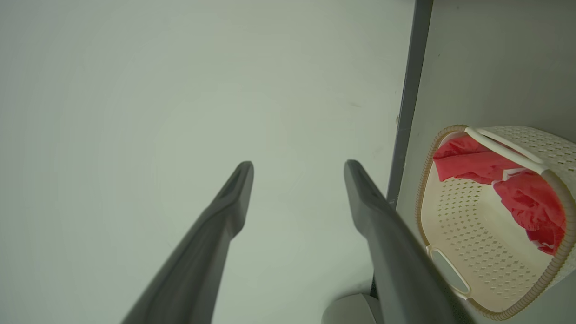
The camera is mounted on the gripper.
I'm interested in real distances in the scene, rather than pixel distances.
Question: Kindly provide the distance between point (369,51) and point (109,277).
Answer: 103.1 cm

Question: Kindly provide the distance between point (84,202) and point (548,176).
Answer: 86.4 cm

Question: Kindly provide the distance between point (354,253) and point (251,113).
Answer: 76.6 cm

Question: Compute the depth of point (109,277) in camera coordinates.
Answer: 74.3 cm

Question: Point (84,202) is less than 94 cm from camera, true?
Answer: yes

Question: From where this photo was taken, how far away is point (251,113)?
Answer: 55.1 cm

